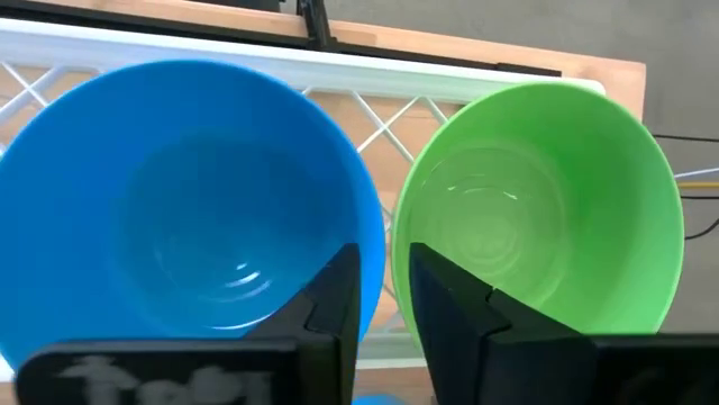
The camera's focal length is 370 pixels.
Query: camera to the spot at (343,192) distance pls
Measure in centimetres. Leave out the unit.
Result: 13.5
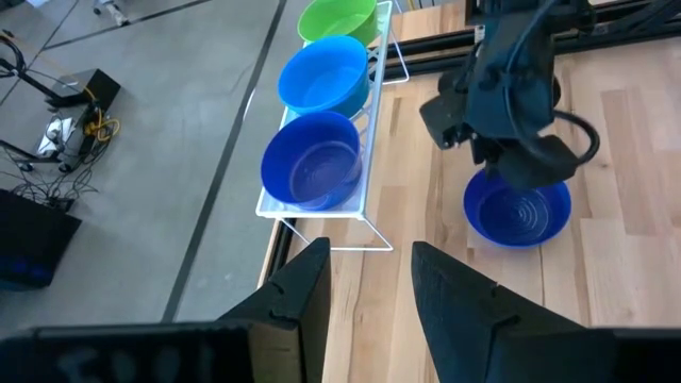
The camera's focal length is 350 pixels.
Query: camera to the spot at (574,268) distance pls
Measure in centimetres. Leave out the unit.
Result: 40.0
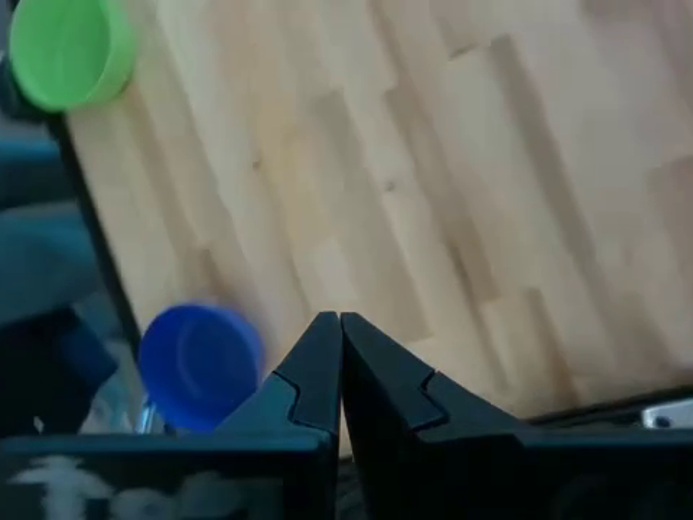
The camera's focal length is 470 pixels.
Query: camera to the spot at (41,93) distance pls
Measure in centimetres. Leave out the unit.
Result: 40.9
